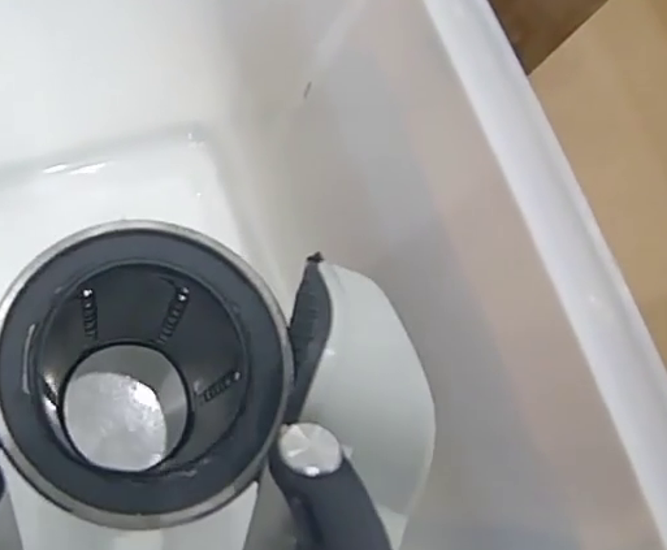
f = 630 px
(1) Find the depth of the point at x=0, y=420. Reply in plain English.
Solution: From the viewpoint of this photo, the point at x=0, y=420 is 8.8 centimetres away.
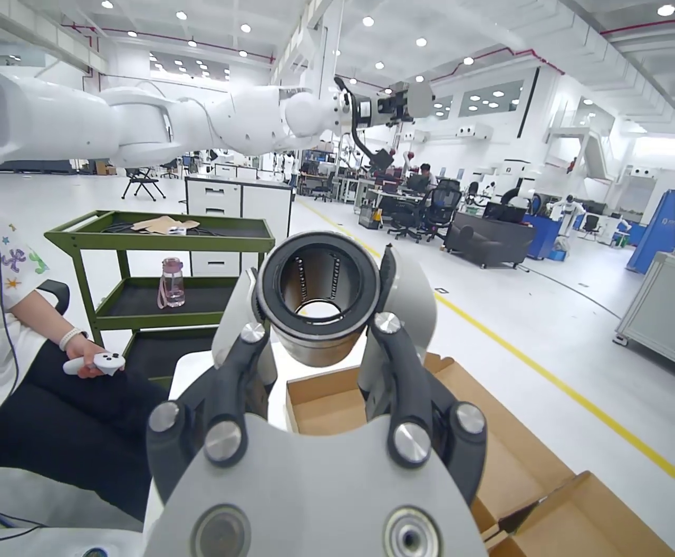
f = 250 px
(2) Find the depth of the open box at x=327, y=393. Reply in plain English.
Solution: From the viewpoint of this photo, the open box at x=327, y=393 is 53.1 centimetres away.
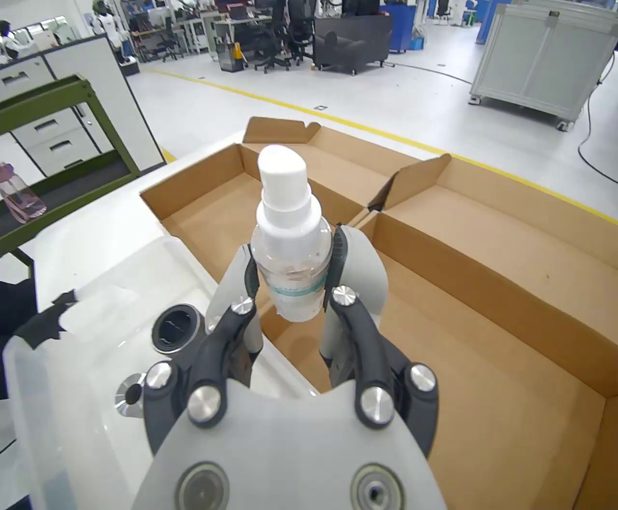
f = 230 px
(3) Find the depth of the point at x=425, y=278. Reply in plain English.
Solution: From the viewpoint of this photo, the point at x=425, y=278 is 30.4 centimetres away.
